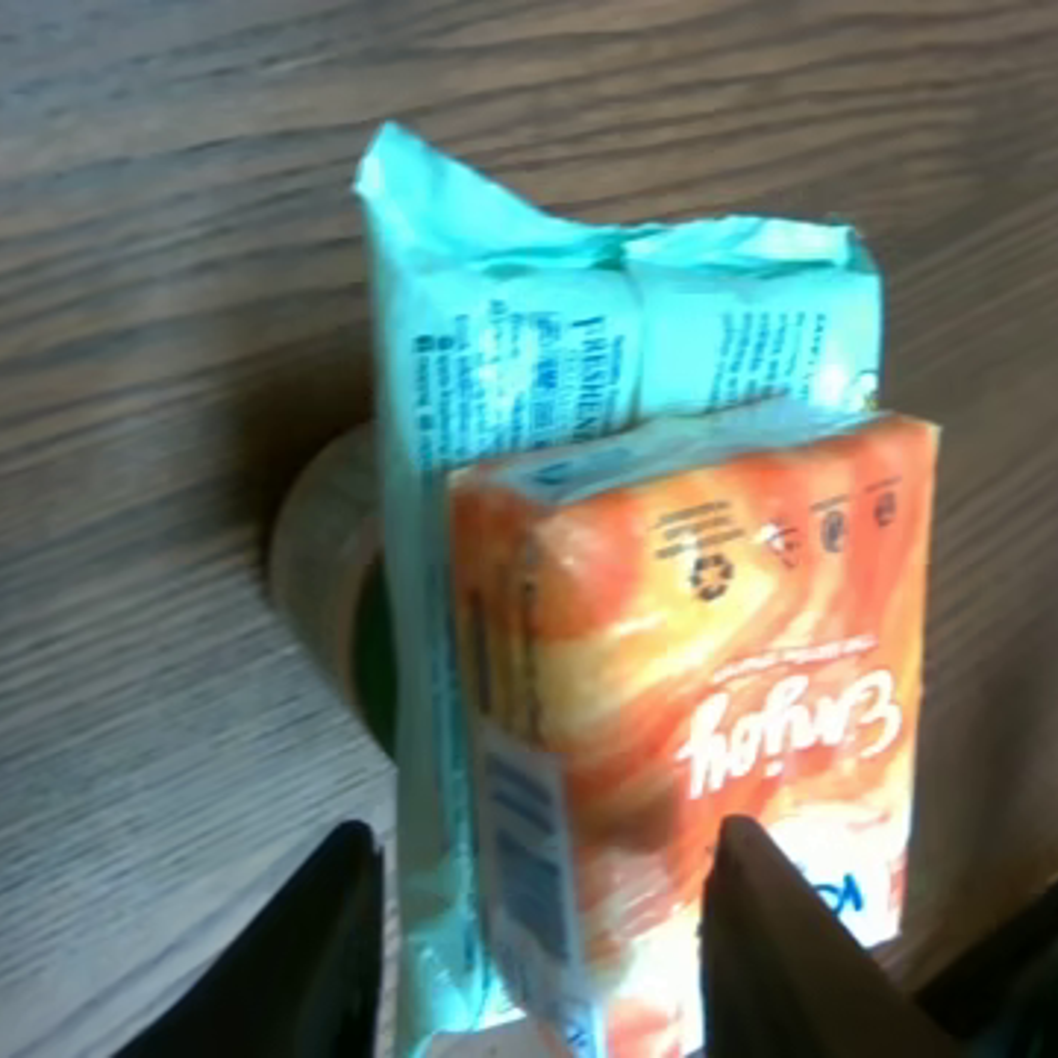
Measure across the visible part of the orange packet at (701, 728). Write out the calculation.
Physical size: about 5.5 cm
Endpoints: (470, 740), (916, 718)
Size in pixels = sqrt((916 - 470)^2 + (740 - 718)^2) = 447 px
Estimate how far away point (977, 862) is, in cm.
37.6
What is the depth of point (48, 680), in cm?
19.4
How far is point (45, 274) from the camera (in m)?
0.177
